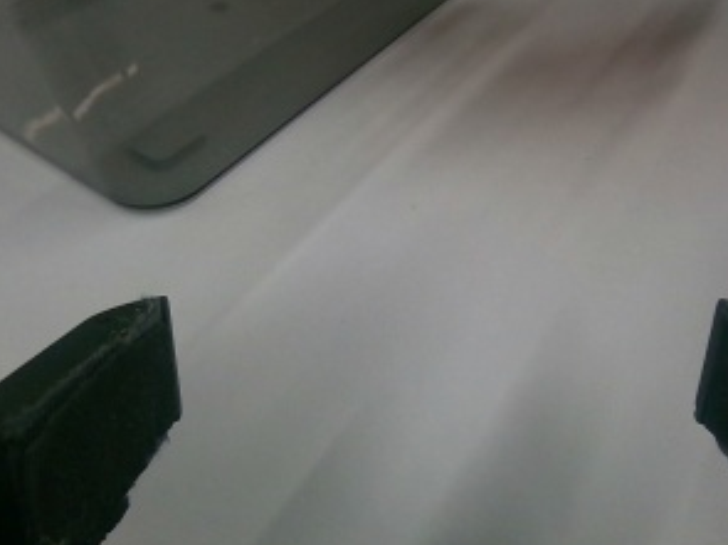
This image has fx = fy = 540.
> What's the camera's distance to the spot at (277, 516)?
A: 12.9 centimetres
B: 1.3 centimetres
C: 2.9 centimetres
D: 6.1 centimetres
A
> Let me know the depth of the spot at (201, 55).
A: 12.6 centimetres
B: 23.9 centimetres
B
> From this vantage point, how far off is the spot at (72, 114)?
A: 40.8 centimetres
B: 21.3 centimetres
B
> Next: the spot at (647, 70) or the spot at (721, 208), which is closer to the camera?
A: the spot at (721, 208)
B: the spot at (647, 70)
A
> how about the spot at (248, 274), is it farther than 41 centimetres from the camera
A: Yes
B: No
B
